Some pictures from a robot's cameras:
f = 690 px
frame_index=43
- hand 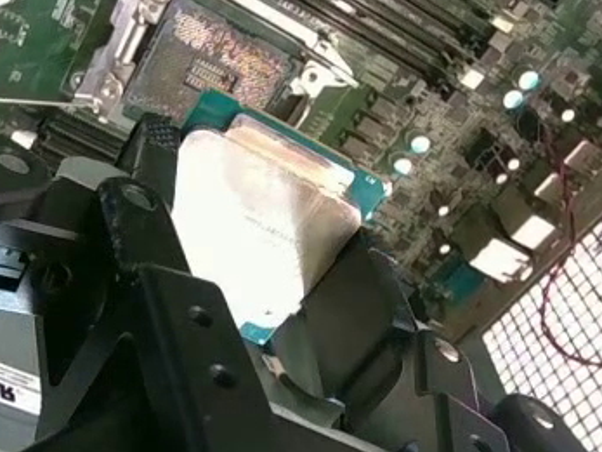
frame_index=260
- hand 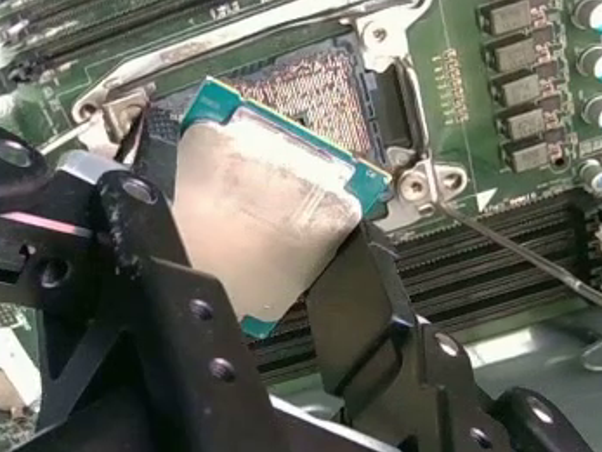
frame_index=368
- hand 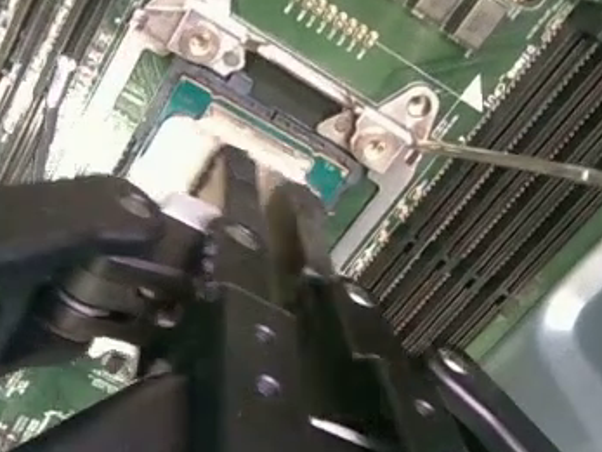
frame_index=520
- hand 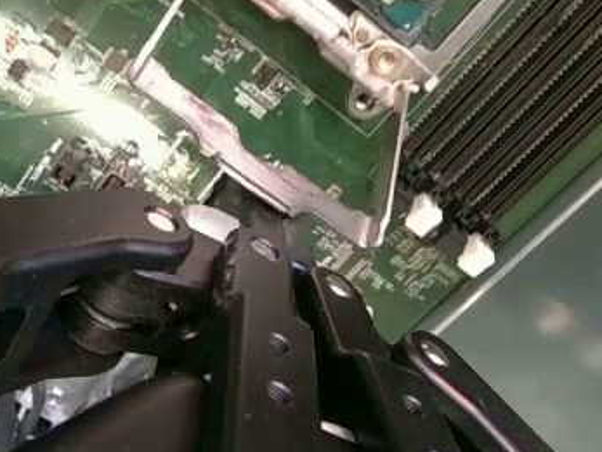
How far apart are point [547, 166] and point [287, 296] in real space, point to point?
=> 4.7 in.
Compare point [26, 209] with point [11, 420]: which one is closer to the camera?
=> Point [26, 209].
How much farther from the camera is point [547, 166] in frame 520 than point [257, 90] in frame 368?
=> 1.8 in.
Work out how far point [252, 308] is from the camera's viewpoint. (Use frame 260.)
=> 6.2 in.
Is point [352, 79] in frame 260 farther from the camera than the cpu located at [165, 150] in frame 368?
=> Yes.
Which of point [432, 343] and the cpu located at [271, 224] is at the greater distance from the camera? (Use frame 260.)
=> The cpu located at [271, 224].
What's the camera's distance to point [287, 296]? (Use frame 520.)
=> 4.4 in.
